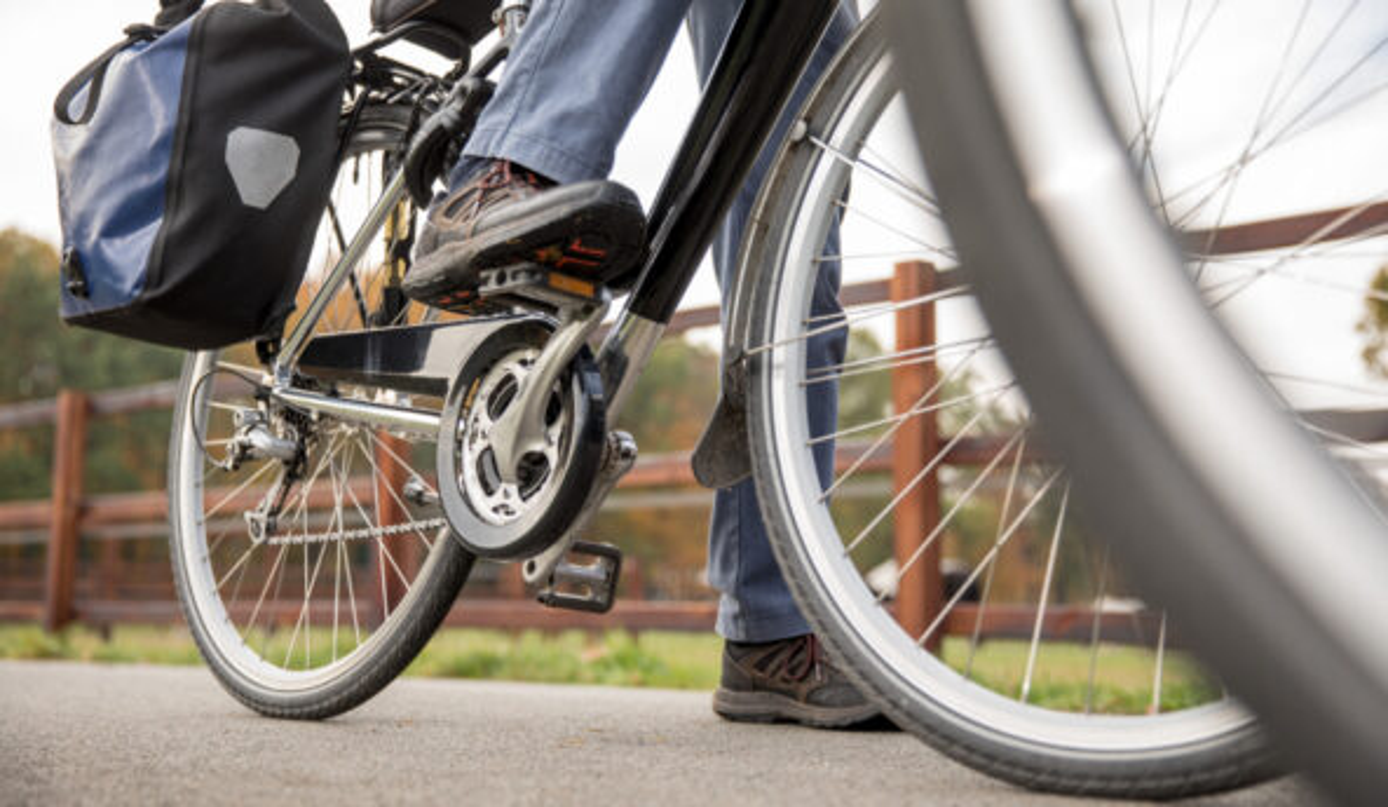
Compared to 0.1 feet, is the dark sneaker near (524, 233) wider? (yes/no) Yes
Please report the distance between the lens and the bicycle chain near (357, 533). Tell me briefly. Somewhere near 7 feet.
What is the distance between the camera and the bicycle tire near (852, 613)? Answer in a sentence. The camera is 5 feet from the bicycle tire near (852, 613).
